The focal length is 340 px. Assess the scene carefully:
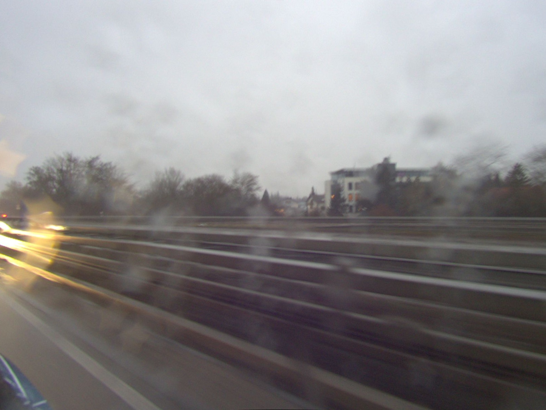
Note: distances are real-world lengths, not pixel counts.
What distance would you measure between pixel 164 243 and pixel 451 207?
3693 centimetres

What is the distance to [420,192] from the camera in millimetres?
77840

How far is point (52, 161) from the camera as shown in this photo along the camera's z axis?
206ft

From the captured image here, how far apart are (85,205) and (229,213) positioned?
24.9 metres

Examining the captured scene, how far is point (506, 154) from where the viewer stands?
3268 centimetres

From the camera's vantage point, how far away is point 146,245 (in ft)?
24.8

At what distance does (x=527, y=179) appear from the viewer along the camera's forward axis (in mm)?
34002

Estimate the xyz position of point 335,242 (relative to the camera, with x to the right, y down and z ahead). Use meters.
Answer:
(0.76, 0.44, 4.15)

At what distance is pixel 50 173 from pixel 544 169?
242ft

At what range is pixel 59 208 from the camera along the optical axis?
67.1 meters

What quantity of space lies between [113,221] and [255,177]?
23667 mm

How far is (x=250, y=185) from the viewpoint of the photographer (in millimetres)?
60404

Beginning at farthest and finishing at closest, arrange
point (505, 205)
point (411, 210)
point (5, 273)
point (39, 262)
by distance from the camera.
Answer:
point (411, 210) > point (505, 205) > point (39, 262) > point (5, 273)

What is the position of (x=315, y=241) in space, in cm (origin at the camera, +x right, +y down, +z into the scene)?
(54, 46, 435)

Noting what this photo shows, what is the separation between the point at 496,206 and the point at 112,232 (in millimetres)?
31263

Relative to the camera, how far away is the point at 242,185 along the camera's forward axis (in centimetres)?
5809

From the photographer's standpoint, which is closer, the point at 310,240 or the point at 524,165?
the point at 310,240

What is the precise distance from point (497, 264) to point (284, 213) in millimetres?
49361

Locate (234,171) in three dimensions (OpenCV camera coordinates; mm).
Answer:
(-6947, -5811, 61691)

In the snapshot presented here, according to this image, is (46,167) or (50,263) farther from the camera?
(46,167)

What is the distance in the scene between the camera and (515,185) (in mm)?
35002

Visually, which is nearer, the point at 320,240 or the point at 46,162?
the point at 320,240

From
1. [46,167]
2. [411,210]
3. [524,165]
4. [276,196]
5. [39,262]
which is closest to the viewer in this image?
[39,262]
